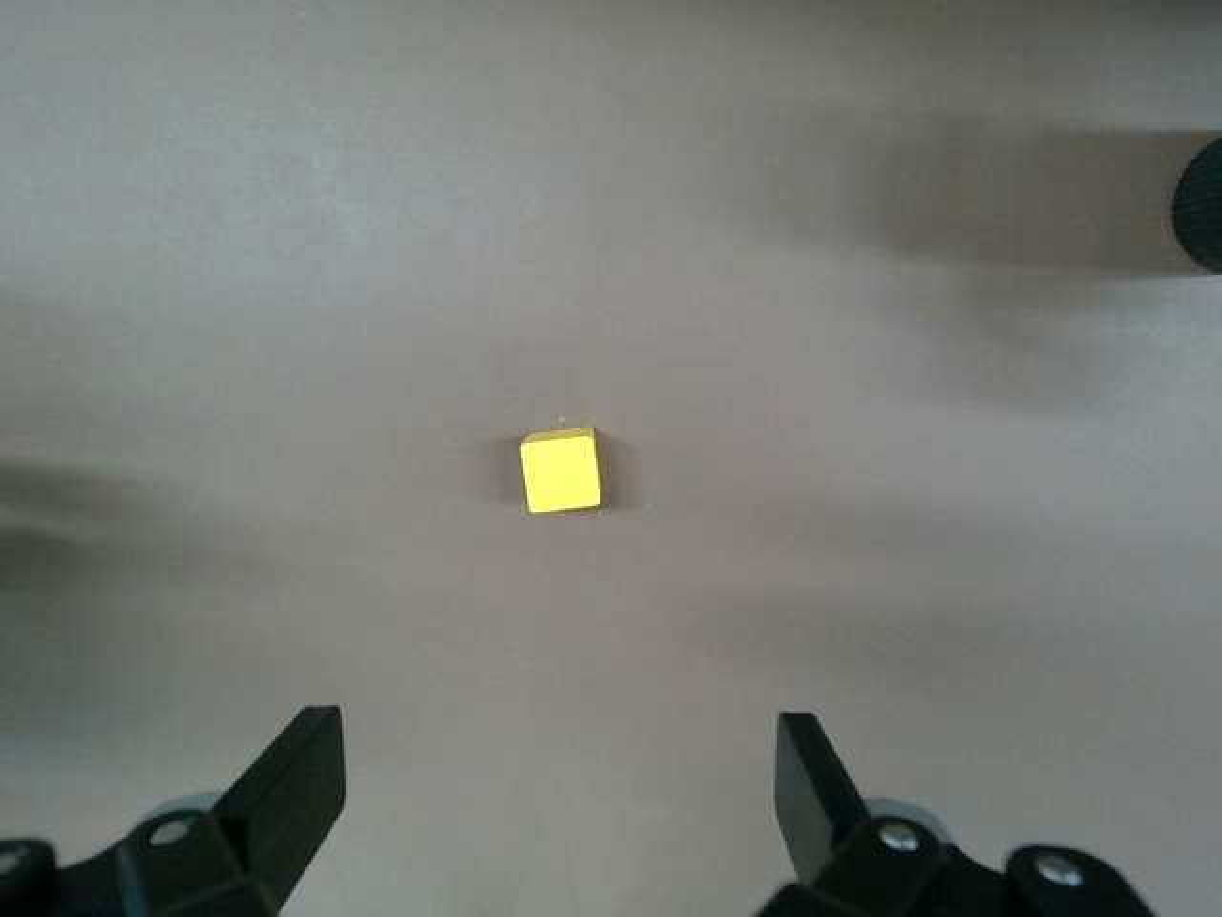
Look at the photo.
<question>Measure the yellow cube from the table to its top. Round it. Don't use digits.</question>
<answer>five centimetres</answer>
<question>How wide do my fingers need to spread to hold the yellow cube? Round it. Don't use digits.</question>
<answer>five centimetres</answer>
